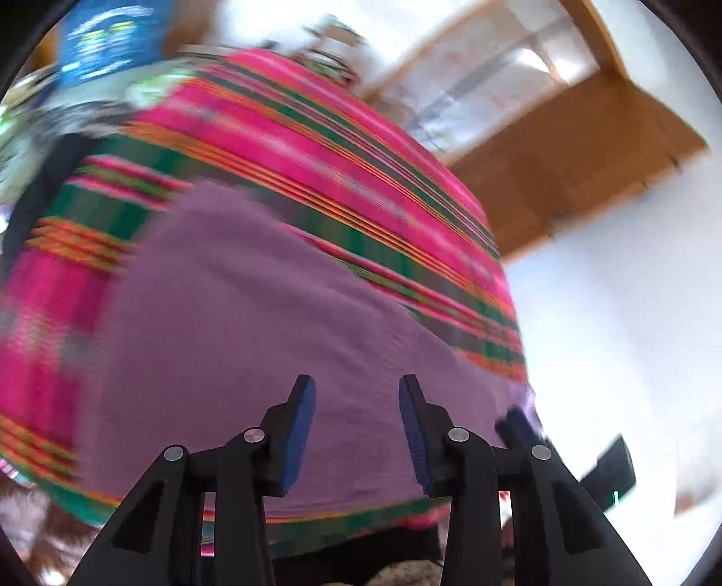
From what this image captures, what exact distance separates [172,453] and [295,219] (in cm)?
23.3

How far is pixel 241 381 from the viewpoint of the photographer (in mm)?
151

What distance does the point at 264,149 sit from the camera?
25.9 centimetres

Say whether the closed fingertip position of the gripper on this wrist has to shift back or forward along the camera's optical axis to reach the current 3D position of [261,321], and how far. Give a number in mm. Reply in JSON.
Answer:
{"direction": "forward", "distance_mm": 42}

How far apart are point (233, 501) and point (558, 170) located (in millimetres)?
1542

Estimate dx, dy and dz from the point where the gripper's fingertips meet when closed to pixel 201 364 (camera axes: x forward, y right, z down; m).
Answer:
(0.009, -0.090, -0.004)

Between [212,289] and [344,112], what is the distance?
45.1 cm

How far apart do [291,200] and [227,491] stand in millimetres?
262

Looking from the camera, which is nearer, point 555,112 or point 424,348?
point 424,348

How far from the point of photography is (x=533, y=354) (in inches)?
45.30

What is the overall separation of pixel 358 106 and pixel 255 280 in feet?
1.72

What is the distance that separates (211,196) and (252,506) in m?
0.19

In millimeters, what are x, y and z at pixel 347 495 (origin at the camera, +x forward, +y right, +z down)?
(175, -9, 137)

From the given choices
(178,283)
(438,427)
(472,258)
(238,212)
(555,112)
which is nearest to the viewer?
(438,427)

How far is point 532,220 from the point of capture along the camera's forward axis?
3.457 ft

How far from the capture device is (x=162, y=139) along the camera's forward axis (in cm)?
17.8

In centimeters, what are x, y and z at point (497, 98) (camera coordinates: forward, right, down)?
(124.4, 88.6, -136.3)

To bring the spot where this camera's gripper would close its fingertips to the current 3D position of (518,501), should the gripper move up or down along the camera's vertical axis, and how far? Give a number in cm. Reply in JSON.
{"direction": "down", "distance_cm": 2.2}

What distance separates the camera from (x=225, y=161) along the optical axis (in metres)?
0.22

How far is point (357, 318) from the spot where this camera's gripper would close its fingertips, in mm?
93

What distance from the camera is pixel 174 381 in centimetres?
12.6

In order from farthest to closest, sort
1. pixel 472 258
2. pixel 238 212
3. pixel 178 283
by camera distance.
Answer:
pixel 472 258 → pixel 238 212 → pixel 178 283

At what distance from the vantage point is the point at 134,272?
126mm

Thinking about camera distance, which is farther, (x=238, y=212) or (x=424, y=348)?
(x=424, y=348)

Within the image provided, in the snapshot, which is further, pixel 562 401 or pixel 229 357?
pixel 562 401

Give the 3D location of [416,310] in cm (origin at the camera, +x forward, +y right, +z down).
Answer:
(32.5, 6.6, 0.0)

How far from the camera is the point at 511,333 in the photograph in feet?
1.77
